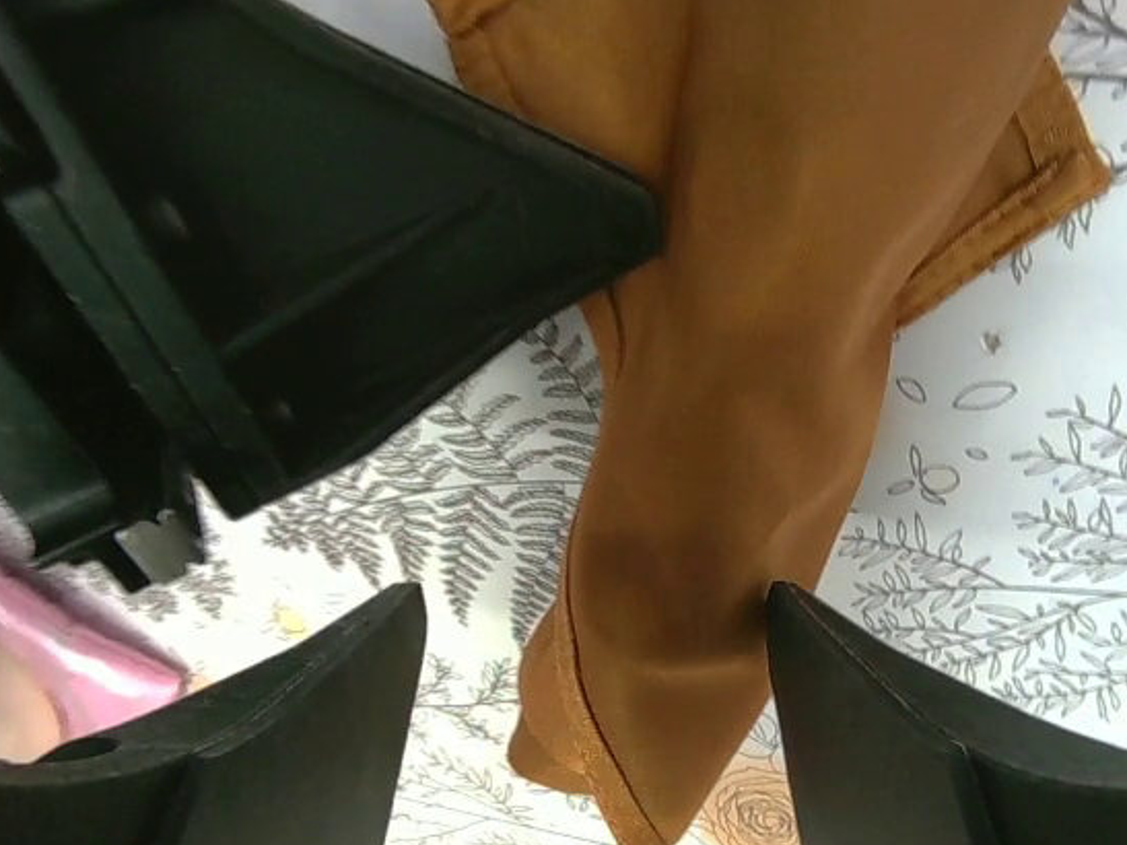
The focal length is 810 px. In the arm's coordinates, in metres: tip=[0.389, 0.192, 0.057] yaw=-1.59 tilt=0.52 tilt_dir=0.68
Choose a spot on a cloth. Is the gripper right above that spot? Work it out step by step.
Cloth: at (812, 134)
Where the gripper would land: (592, 603)
Offset right in the picture ~ 0.028 m
Offset up in the picture ~ 0.079 m
Picture right, in the arm's axes = (cos(yaw), sin(yaw)) = (cos(-1.59), sin(-1.59)) = (-0.019, -1.000)
Picture up, in the arm's axes = (-sin(yaw), cos(yaw)) = (1.000, -0.019)
Move = offset right * picture right + offset up * picture up = 0.028 * (-0.019, -1.000) + 0.079 * (1.000, -0.019) = (0.078, -0.030) m
New position = tip + move = (0.389, 0.192) + (0.078, -0.030) = (0.467, 0.162) m
Distance to move = sqrt(0.078**2 + (-0.030)**2) = 0.084 m
Lined up (within 0.02 m)? 0.084 >= 0.02, so no
